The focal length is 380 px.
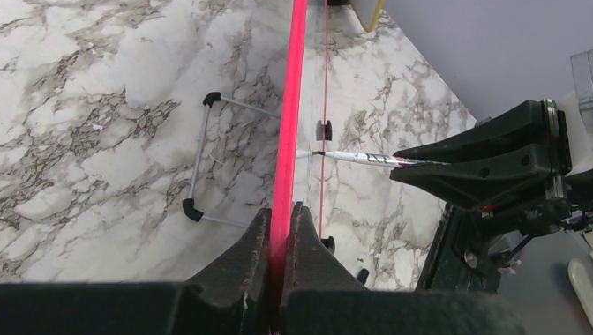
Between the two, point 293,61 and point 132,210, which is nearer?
point 293,61

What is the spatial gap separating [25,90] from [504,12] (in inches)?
30.79

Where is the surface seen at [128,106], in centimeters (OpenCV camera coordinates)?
(-16.8, -6.1, 38.3)

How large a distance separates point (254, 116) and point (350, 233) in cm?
19.0

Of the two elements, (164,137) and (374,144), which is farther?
(374,144)

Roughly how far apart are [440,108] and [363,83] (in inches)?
8.45

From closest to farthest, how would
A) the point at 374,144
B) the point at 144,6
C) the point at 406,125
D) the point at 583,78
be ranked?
the point at 583,78
the point at 144,6
the point at 374,144
the point at 406,125

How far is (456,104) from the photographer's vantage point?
81.0cm

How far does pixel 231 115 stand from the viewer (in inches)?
17.78

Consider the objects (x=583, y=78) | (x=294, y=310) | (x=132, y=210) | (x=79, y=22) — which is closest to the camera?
(x=294, y=310)

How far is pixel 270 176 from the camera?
44.5cm

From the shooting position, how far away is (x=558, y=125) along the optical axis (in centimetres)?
27.8

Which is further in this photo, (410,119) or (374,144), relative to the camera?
(410,119)

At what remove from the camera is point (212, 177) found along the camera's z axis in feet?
1.321

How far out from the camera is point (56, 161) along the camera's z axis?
1.069 ft

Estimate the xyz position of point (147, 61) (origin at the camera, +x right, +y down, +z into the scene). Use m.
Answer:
(-0.162, -0.116, 0.417)

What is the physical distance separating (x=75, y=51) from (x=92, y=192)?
14.8cm

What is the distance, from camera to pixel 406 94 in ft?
2.321

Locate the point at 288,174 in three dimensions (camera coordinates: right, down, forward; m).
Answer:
(-0.003, 0.002, 0.126)

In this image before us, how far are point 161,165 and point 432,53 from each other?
0.680 metres

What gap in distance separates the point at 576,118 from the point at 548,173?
45 mm

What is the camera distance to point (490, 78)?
80.4 centimetres

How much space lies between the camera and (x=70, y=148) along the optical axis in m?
0.336
